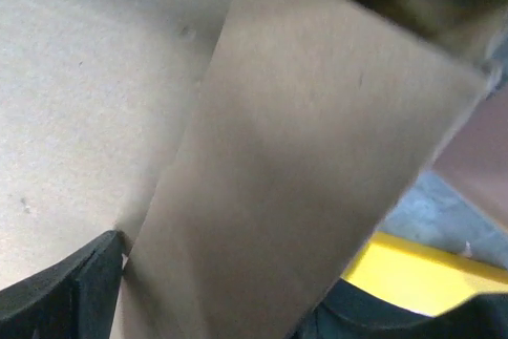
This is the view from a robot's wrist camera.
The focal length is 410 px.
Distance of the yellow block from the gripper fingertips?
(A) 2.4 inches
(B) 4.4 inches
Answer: (B) 4.4 inches
